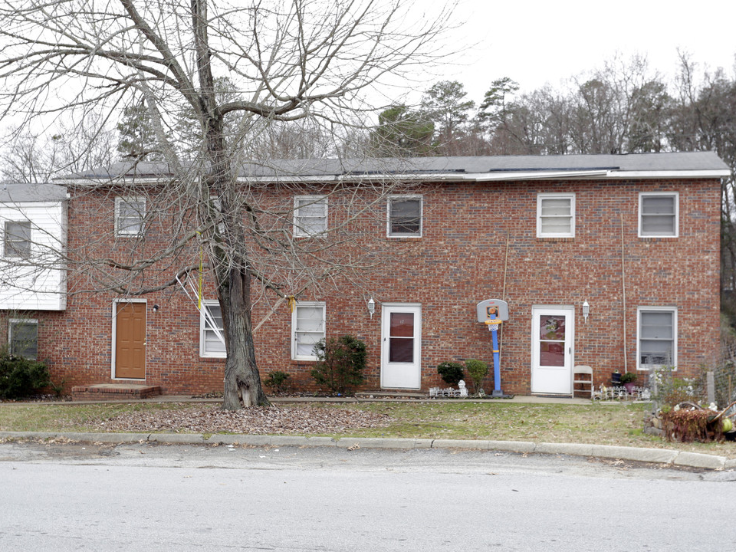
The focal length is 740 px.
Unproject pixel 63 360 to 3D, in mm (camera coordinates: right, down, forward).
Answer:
(-8001, 2225, 19465)

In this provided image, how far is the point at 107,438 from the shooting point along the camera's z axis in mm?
11798

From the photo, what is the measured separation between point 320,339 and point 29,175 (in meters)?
15.7

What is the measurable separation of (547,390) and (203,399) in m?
8.13

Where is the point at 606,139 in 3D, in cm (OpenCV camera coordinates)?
(1210, -693, 3708)

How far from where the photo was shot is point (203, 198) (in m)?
12.2

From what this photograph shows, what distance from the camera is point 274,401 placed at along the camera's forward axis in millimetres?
16538

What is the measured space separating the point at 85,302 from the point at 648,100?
1190 inches

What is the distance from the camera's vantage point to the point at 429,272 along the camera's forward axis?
17.7 metres

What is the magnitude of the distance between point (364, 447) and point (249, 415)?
3.05 metres

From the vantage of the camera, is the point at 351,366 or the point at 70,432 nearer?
the point at 70,432

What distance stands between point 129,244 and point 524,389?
9.40 m

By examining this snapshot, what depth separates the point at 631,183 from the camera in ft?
55.4

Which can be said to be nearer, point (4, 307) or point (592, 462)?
point (592, 462)

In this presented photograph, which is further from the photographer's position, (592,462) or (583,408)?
(583,408)

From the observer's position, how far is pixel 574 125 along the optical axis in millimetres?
37671

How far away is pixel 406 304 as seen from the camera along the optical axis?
1789 cm

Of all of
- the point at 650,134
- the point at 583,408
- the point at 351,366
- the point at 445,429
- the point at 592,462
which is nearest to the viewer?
the point at 592,462

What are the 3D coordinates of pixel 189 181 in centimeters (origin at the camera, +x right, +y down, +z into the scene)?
(-277, -147, 1150)

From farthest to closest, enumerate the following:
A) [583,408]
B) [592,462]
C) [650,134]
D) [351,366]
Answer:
[650,134] → [351,366] → [583,408] → [592,462]

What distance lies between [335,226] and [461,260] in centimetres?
516

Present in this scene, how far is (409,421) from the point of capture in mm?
13060

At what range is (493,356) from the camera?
17.2 metres
